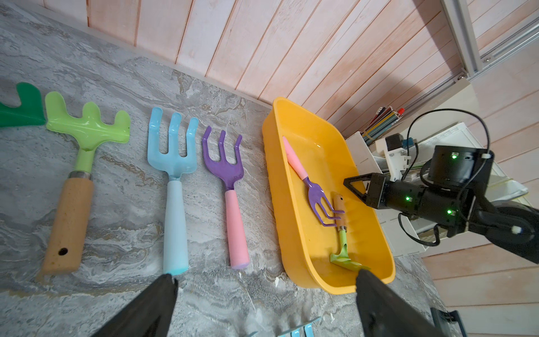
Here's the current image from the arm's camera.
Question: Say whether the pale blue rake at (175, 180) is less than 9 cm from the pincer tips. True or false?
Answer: False

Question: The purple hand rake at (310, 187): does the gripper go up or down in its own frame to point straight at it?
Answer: In the gripper's own frame, the vertical direction toward the purple hand rake at (310, 187) is down.

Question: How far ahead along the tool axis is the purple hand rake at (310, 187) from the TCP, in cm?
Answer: It's 28.8 cm.

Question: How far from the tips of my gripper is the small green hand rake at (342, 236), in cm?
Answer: Looks like 35.1 cm.

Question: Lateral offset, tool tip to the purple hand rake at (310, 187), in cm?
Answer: About 9.9 cm to the right.

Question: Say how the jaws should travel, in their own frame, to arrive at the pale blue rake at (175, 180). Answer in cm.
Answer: In gripper coordinates, the offset from the fingertips to the pale blue rake at (175, 180) is 11.5 cm to the left, 3.1 cm down and 15.0 cm forward.

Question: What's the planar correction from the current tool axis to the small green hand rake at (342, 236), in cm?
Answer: Move the gripper 16.3 cm to the right and 20.4 cm down.

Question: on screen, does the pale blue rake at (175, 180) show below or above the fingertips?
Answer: In the picture, the pale blue rake at (175, 180) is above the fingertips.

